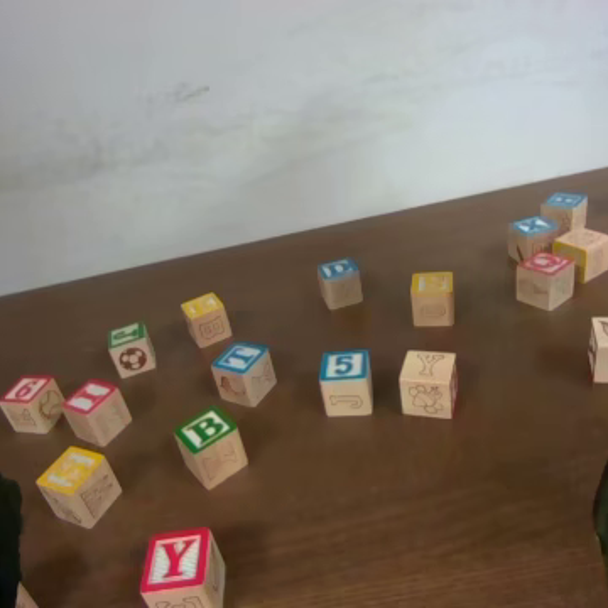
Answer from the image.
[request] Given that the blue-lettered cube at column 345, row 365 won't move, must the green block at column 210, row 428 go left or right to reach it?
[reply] right
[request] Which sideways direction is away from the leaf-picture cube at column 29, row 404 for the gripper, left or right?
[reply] right
